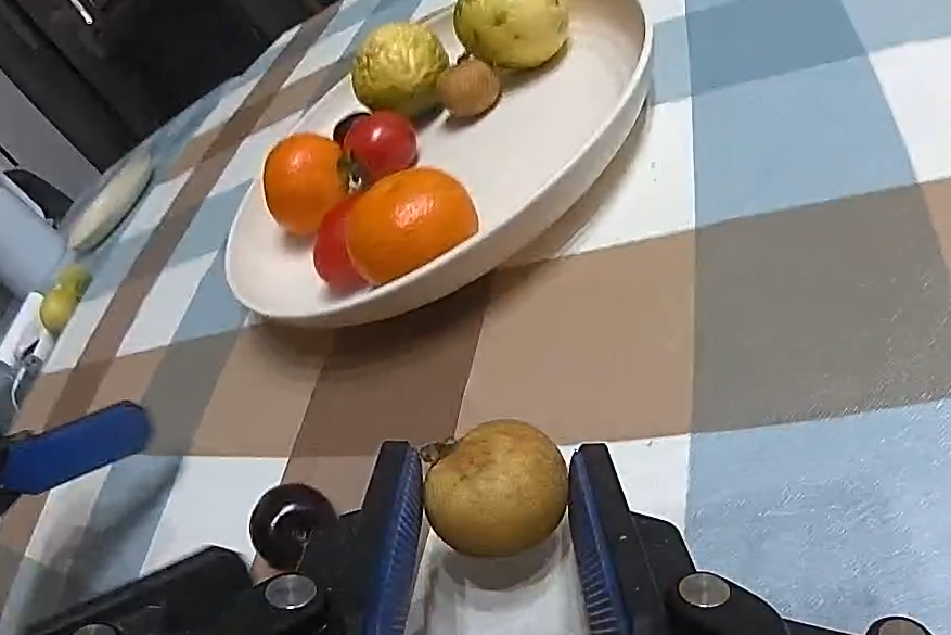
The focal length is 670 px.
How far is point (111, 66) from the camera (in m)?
2.176
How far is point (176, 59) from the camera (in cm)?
209.4
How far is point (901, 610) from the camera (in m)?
0.096
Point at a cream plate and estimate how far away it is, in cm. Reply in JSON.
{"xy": [529, 157], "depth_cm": 24.0}
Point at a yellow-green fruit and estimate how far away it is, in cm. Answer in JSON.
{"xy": [512, 11], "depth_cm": 25.0}
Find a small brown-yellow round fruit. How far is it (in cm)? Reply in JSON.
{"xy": [500, 485], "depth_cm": 11.8}
